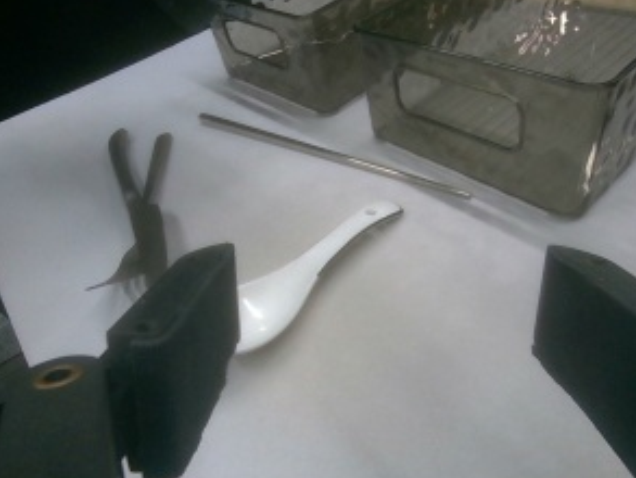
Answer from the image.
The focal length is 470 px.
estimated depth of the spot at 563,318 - 3 in
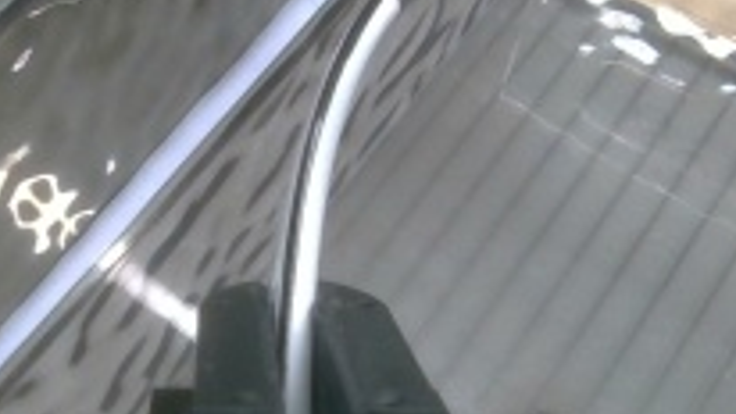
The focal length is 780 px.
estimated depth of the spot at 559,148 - 9 in
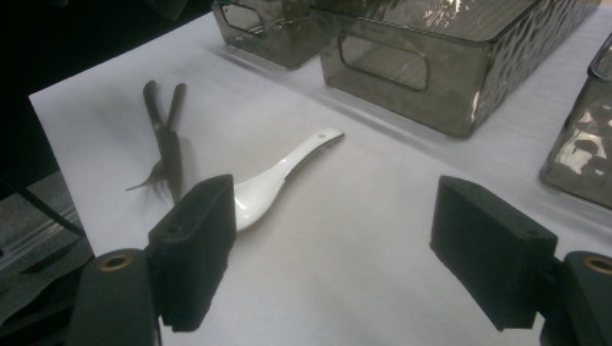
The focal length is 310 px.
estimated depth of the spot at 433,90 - 9 in
